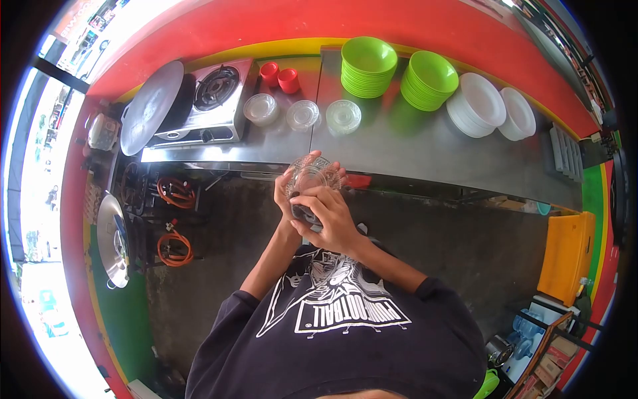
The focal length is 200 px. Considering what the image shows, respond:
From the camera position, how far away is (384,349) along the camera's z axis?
0.174 metres

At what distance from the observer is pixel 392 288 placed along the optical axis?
35.8 cm

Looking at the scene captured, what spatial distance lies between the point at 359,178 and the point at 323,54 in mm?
800

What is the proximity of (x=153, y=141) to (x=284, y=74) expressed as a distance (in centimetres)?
71.3

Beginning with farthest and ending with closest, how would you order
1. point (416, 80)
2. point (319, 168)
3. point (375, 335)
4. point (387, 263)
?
point (416, 80), point (319, 168), point (387, 263), point (375, 335)

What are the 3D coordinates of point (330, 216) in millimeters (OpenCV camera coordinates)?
(22, 26, 326)

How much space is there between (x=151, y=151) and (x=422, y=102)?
132.8 centimetres

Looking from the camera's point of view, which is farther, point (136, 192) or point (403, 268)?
point (136, 192)

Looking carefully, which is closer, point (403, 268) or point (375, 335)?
point (375, 335)

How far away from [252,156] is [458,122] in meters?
0.810

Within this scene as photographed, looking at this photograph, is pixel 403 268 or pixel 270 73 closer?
pixel 403 268

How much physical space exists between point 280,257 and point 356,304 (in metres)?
0.180

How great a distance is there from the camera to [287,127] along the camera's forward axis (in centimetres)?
74.1

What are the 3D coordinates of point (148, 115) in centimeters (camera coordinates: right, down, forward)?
(-86.9, -43.7, 70.6)

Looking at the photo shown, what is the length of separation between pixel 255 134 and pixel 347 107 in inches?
14.46

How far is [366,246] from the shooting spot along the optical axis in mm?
366

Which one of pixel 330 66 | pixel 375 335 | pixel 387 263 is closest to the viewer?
pixel 375 335

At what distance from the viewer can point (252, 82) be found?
705 millimetres

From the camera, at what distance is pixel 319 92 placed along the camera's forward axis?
779 millimetres

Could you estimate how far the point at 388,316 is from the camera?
243mm

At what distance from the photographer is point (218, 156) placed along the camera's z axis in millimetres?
758

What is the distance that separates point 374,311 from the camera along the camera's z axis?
250 millimetres

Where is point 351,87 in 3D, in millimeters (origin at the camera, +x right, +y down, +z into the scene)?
(119, -389, 621)
